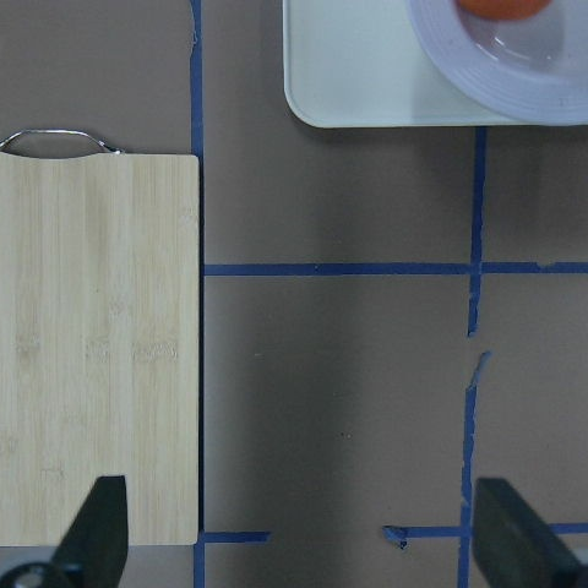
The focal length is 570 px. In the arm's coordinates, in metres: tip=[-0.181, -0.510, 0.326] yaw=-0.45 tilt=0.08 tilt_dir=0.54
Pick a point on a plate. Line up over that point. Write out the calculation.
Plate: pixel (559, 66)
Spot straight below the gripper: (250, 344)
Error right in the picture ≈ 0.249 m
Error up in the picture ≈ 0.219 m
Picture right, in the arm's axes = (cos(yaw), sin(yaw)) = (cos(-0.45), sin(-0.45)) = (0.900, -0.435)
Picture up, in the arm's axes = (-sin(yaw), cos(yaw)) = (0.435, 0.900)
Move = error right * picture right + error up * picture up = 0.249 * (0.900, -0.435) + 0.219 * (0.435, 0.900) = (0.319, 0.089) m
Goal = tip + move = (-0.181, -0.510) + (0.319, 0.089) = (0.138, -0.421) m
Length of the move = sqrt(0.319^2 + 0.089^2) = 0.331 m
Lined up before moving (within 0.02 m)? 0.331 >= 0.02, so no
